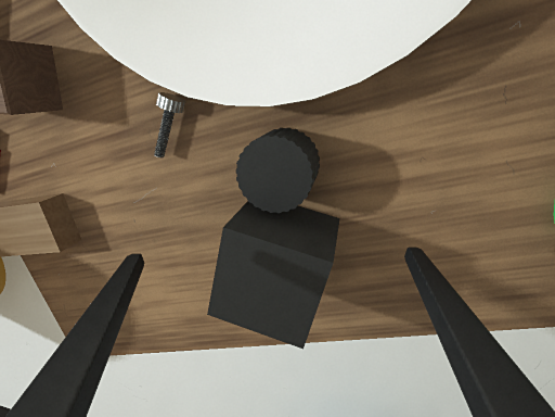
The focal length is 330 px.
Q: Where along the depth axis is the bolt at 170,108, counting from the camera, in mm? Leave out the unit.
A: 176
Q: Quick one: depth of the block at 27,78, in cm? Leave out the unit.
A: 18.1
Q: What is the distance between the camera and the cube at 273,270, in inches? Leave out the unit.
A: 6.0
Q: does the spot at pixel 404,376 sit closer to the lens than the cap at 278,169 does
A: No
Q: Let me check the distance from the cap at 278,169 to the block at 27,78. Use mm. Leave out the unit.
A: 147
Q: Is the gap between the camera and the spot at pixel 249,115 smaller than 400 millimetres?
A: Yes
